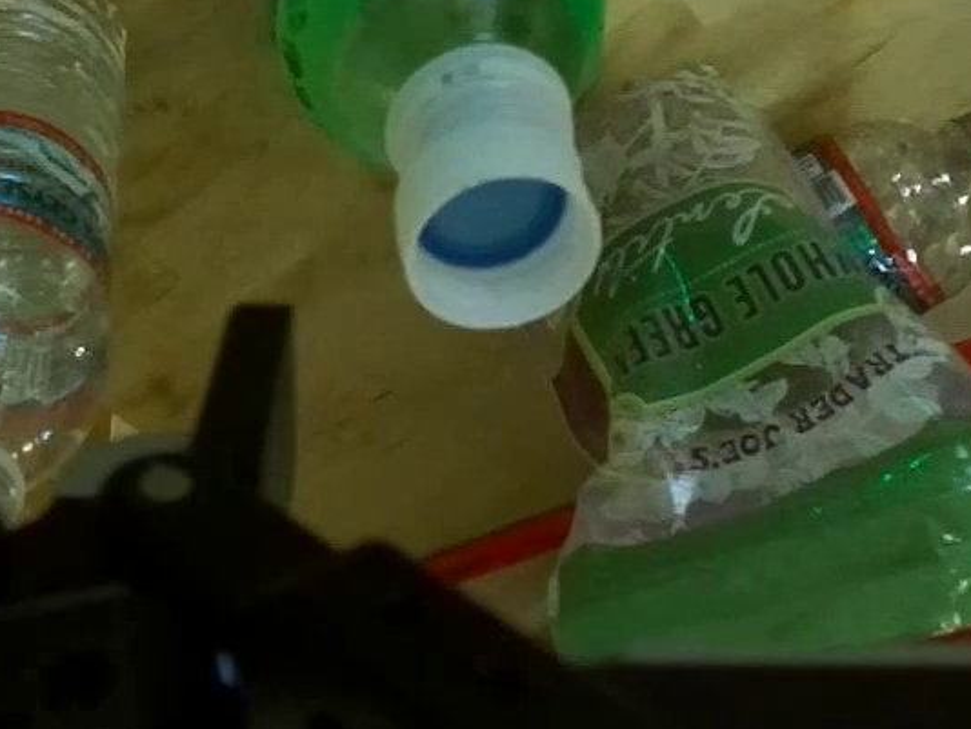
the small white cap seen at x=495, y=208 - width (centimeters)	3
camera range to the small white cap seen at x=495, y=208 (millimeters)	217
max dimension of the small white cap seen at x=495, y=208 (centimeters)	5
